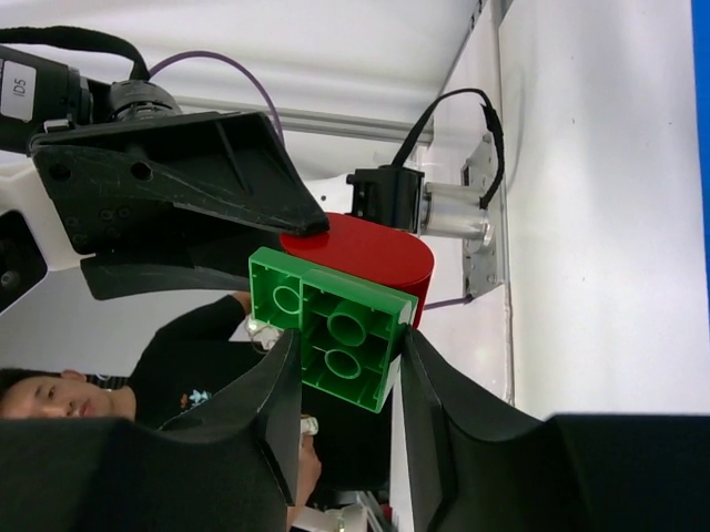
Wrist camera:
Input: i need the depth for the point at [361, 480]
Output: About 110 centimetres.
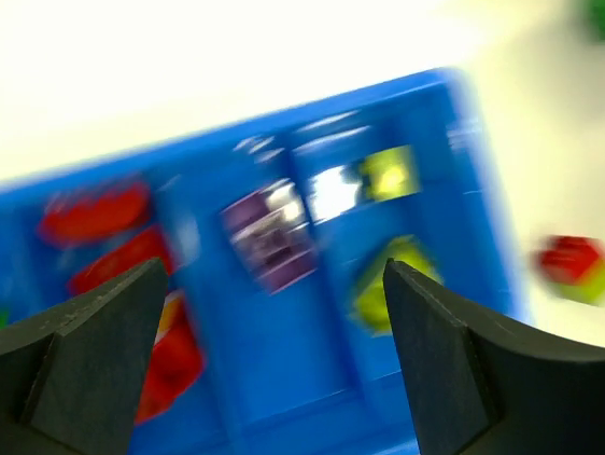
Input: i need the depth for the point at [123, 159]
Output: About 21 centimetres.
